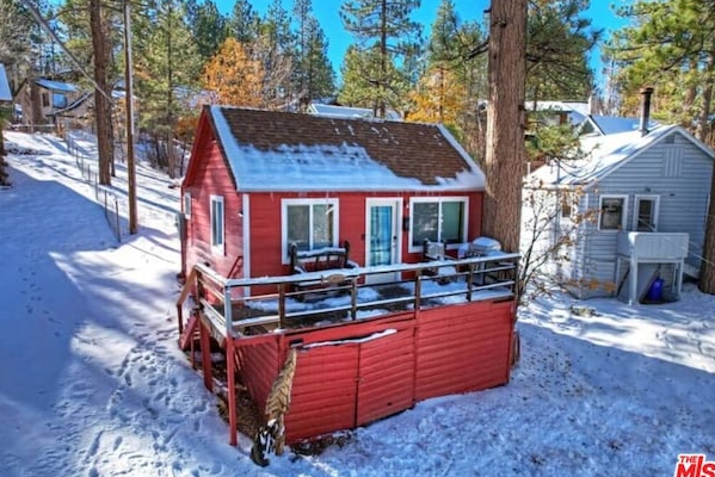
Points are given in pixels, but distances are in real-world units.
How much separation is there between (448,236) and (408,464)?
208 inches

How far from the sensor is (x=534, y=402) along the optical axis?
8116 mm

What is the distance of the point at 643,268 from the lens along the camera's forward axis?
1456cm

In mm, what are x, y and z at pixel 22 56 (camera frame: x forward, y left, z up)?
(34785, 26388, 14314)

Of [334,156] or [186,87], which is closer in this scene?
[334,156]

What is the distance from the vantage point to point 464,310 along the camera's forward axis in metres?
7.87

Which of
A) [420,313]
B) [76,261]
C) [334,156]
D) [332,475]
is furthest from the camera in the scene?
[76,261]

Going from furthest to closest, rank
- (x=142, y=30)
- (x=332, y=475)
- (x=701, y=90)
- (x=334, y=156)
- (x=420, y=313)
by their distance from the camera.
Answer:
(x=142, y=30) → (x=701, y=90) → (x=334, y=156) → (x=420, y=313) → (x=332, y=475)

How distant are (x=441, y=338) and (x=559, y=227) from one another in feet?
33.6

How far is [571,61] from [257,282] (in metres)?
8.57

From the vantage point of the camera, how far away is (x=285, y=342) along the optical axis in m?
6.13

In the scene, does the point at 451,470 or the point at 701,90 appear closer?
the point at 451,470

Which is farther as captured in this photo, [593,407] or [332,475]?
[593,407]

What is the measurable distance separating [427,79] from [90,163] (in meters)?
18.2

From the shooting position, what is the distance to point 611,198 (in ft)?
48.2

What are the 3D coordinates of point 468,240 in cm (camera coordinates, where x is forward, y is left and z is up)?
(1025, -253, -4)

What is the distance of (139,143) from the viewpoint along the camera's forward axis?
108 feet

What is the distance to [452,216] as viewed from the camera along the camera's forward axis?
33.1 ft

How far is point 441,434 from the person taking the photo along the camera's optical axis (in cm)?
678

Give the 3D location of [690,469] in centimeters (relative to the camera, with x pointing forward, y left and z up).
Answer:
(675, -496, -344)

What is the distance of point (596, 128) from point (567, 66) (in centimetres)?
1134

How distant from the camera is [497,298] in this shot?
819 centimetres

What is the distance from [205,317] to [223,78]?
65.1 feet
